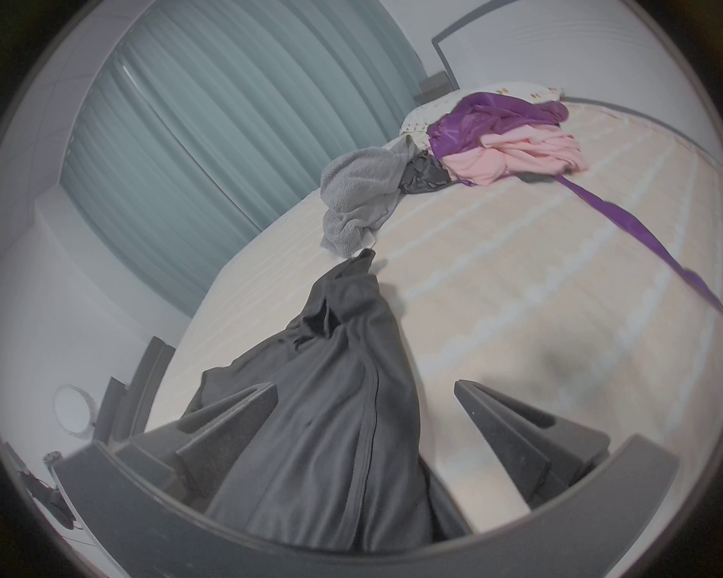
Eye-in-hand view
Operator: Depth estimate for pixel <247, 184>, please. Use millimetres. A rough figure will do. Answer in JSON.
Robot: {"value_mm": 1216}
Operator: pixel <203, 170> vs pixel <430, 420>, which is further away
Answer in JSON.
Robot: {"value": "pixel <203, 170>"}
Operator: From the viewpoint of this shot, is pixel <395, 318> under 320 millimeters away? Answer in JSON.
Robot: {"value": true}
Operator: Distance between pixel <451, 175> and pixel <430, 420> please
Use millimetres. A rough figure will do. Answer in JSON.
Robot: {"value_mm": 368}
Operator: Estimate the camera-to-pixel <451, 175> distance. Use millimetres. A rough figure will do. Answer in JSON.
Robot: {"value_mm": 302}
